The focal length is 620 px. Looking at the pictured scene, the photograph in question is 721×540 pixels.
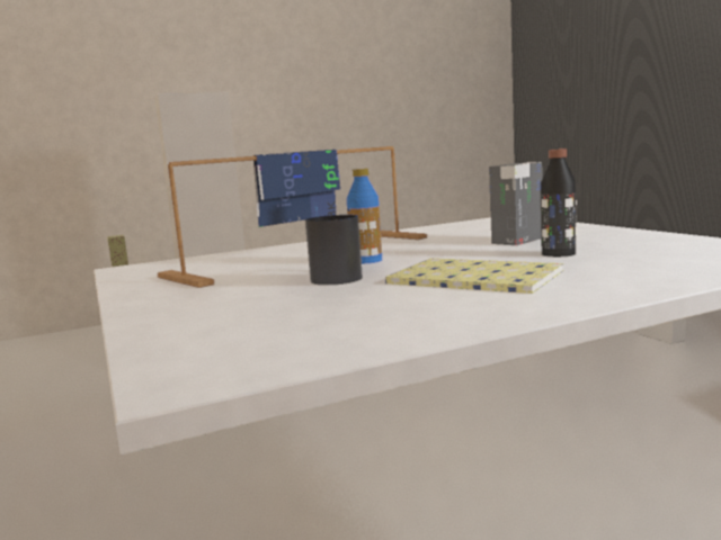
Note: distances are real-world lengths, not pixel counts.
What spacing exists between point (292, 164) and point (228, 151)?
1.46 meters

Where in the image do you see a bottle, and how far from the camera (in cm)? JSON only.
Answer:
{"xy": [558, 208], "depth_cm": 106.2}

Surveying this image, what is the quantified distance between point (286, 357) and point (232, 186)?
2069mm

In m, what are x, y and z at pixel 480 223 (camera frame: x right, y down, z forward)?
(0.309, -0.120, 1.594)

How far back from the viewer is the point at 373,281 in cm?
98.9

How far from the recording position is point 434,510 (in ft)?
5.96

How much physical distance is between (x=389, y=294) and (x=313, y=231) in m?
0.17

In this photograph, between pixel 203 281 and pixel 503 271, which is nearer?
pixel 503 271

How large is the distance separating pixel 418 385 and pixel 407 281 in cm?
190.1

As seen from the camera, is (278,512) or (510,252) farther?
(278,512)

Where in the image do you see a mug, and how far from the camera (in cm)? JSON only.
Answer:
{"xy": [334, 250], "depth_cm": 97.3}

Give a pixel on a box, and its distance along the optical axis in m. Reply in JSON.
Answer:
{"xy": [515, 203], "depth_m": 1.205}

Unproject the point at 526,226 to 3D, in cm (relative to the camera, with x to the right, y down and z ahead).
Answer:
(33.2, -8.7, 123.9)

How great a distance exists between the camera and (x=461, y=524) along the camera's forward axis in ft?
5.71

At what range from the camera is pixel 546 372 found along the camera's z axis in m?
2.81

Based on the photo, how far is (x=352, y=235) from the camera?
3.223ft

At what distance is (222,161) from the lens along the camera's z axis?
1.12 m

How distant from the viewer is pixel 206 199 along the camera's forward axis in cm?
258.3

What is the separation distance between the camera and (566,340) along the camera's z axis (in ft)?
2.32

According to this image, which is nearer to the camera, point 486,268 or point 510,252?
point 486,268
